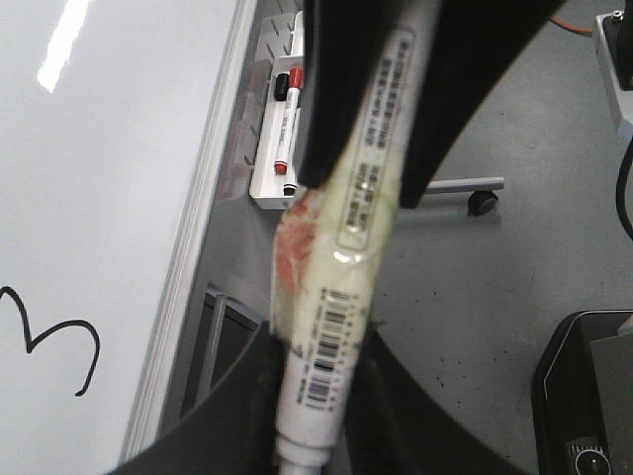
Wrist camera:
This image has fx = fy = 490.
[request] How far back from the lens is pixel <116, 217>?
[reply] 31 centimeters
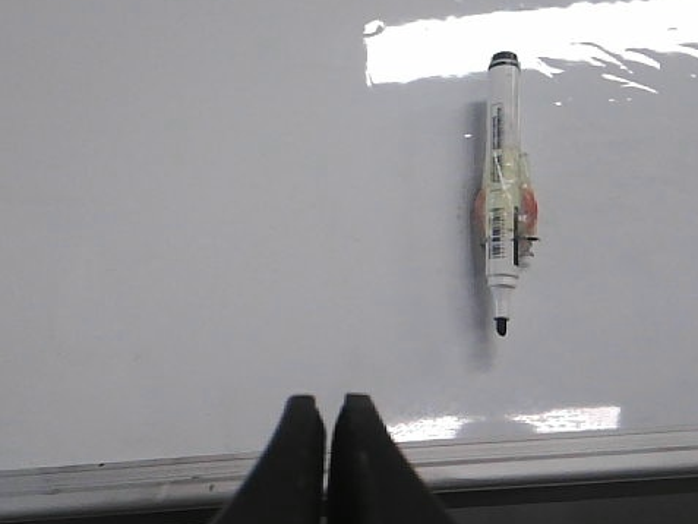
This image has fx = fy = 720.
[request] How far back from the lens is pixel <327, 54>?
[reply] 37 centimeters
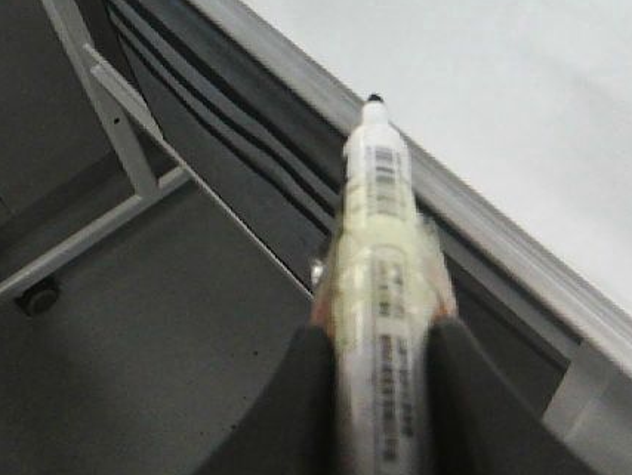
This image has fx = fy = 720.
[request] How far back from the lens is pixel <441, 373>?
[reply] 10 centimeters
